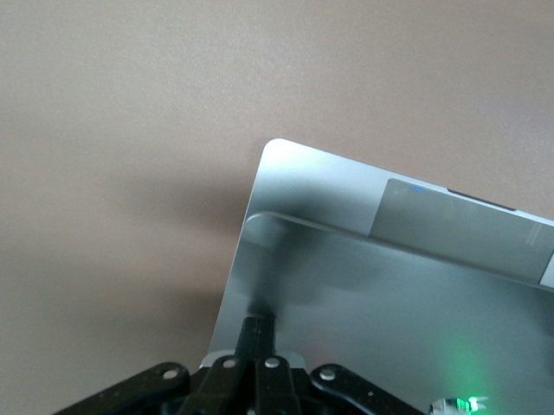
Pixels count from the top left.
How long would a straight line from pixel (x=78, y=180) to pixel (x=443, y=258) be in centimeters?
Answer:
24.9 centimeters
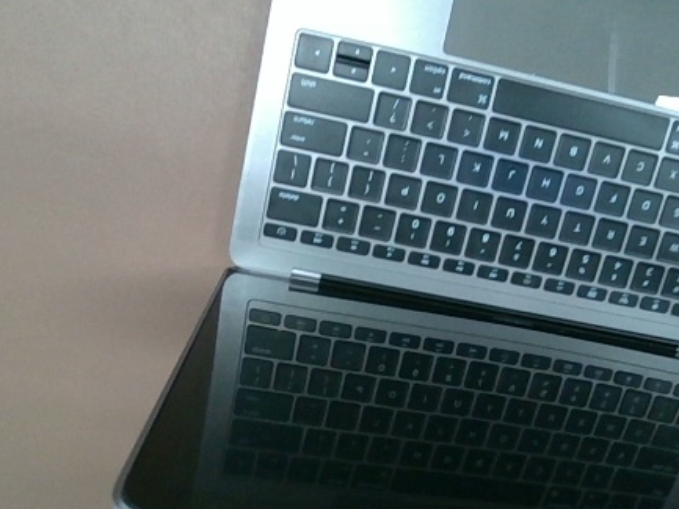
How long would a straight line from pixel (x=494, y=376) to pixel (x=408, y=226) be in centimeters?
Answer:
9.7 centimeters
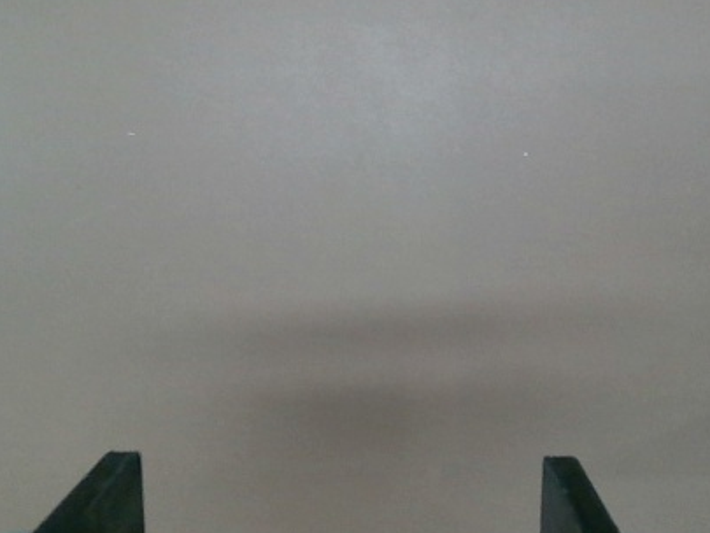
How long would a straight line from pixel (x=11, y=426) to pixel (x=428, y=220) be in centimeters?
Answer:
40.2 centimeters
